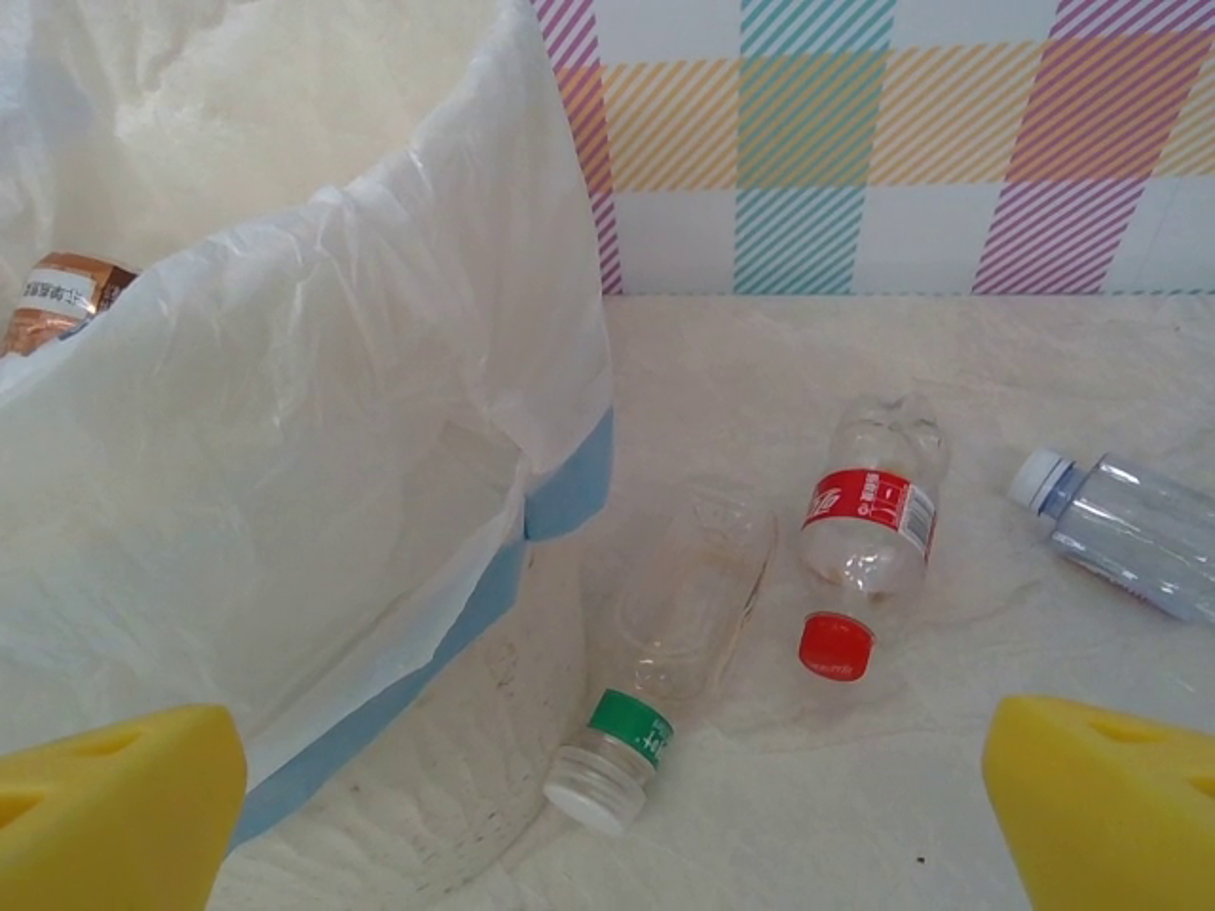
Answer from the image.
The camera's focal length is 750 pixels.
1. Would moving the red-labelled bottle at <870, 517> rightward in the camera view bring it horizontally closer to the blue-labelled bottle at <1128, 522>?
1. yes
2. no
1. yes
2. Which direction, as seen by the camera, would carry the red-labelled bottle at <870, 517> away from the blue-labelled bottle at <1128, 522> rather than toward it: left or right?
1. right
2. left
2. left
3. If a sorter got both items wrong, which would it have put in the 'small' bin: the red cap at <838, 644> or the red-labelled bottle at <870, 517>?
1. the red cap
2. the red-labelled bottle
2. the red-labelled bottle
